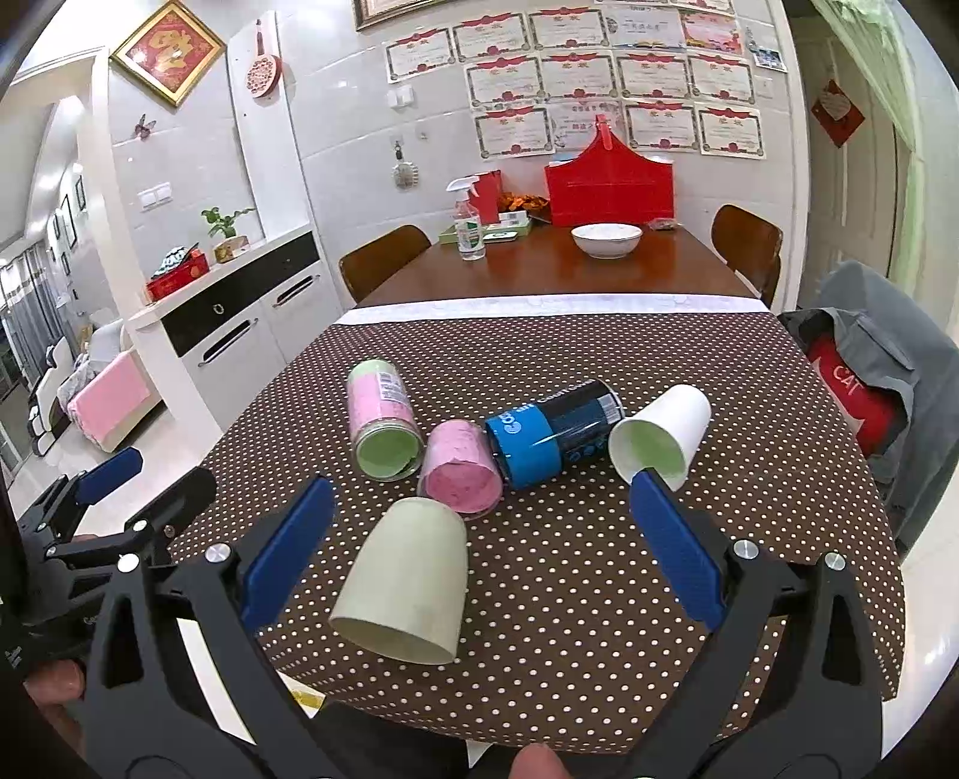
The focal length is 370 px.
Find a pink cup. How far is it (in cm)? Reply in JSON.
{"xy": [462, 468], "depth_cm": 27.6}
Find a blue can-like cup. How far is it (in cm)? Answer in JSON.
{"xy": [552, 435], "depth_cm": 28.8}
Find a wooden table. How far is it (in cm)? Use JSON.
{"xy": [570, 264], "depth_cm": 78.7}
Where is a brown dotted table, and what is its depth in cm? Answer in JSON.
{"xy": [600, 570], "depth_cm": 23.6}
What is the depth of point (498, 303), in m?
0.66
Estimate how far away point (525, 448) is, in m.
0.28
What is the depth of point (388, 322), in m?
0.68
